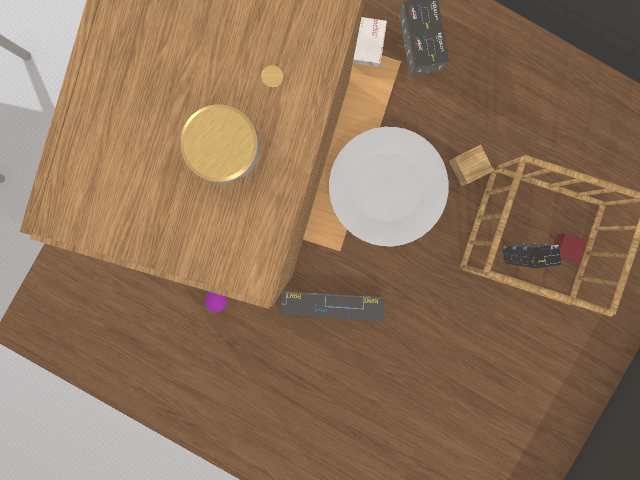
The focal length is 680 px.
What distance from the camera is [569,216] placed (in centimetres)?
133.7

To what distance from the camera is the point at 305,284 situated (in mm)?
1338

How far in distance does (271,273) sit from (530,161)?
571 mm

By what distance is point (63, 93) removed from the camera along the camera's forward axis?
77.4 centimetres

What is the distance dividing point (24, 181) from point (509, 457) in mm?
1582

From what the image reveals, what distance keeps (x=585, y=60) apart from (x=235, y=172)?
2.954 ft

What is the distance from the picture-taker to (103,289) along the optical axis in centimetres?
133.8

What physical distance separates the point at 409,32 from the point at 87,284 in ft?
2.589

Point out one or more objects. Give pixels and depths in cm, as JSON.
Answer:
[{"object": "box", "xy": [370, 42], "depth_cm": 130.3}, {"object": "coin", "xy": [272, 76], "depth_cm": 77.2}]

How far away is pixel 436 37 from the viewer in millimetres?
1258

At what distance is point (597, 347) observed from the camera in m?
1.339

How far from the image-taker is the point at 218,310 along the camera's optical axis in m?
1.306

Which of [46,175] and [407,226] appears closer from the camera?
[46,175]

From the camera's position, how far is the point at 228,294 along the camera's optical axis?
0.776m

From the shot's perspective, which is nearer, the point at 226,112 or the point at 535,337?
the point at 226,112

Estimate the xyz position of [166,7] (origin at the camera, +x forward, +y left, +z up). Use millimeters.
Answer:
(773, 175, 266)

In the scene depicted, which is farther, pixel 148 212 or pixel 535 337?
pixel 535 337

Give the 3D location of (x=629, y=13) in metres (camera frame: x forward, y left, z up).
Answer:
(1.241, -0.567, 0.415)
